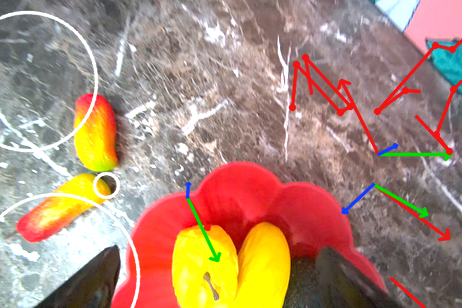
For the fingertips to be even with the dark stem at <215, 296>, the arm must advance 0.027m.
